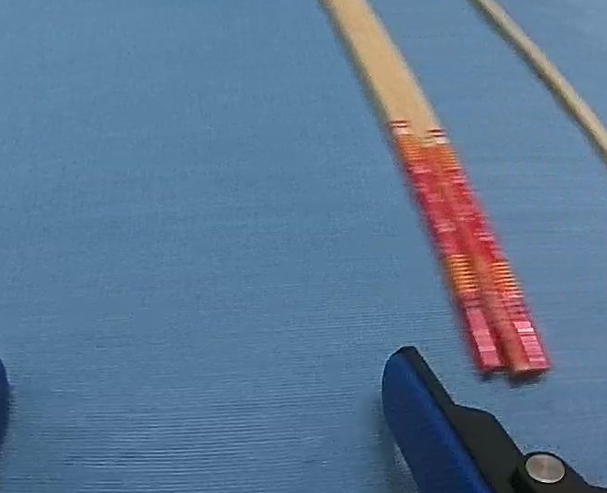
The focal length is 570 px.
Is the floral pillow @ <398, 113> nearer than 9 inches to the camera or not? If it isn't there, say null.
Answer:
null
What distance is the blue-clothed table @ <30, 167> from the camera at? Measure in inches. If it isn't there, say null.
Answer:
The distance from the camera to the blue-clothed table @ <30, 167> comes out to 5.9 inches.
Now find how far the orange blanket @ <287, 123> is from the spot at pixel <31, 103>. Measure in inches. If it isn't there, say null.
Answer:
null
